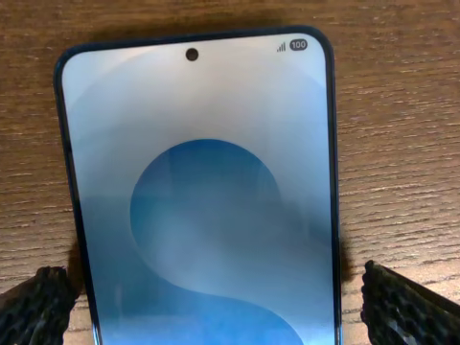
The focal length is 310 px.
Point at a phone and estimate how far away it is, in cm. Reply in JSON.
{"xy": [196, 113], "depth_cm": 8.6}
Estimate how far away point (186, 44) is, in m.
0.084
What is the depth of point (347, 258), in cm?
10.5
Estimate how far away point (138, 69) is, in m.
0.084
